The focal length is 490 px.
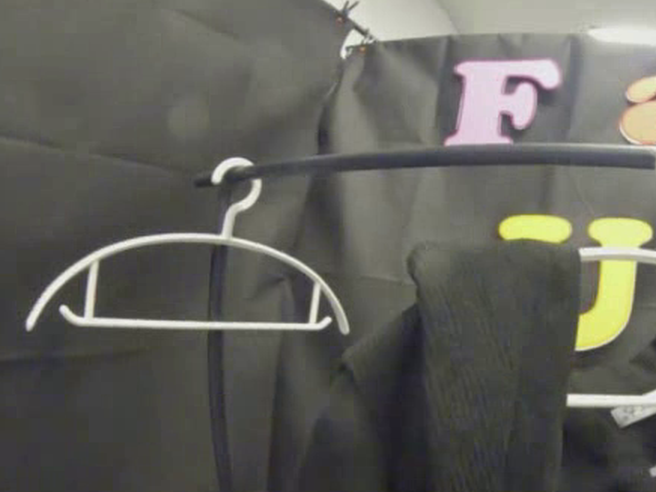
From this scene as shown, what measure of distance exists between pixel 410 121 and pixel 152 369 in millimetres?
934

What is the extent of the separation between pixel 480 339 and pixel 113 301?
0.861 meters

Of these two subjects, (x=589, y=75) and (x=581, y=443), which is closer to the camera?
(x=581, y=443)

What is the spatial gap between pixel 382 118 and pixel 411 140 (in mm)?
135

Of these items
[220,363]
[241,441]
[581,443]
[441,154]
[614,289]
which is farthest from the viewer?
[241,441]

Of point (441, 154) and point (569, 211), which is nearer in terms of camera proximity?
point (441, 154)

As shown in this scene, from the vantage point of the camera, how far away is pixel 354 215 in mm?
1202

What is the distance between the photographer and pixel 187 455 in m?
0.971

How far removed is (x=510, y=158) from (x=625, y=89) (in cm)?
92.2

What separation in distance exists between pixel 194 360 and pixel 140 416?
19.7 cm

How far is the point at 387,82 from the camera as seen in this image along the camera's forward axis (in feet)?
4.423

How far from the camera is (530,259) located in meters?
0.216

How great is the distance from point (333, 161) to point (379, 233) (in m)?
0.731

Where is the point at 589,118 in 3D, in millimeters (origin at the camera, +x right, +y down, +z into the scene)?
(589, -374, 994)

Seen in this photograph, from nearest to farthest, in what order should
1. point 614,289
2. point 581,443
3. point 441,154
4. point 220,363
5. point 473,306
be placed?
point 473,306 < point 581,443 < point 441,154 < point 220,363 < point 614,289

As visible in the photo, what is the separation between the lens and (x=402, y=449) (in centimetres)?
20.8

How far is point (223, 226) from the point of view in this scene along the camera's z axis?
1.791 ft

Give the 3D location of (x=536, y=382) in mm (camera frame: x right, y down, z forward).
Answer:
(93, 71, 194)

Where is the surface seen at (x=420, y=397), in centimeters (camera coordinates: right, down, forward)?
(4.1, 8.0, 21.0)

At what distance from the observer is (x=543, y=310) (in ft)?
0.670

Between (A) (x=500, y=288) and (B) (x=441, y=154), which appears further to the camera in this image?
(B) (x=441, y=154)

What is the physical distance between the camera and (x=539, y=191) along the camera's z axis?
0.995 m

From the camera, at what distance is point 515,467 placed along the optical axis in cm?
18.4
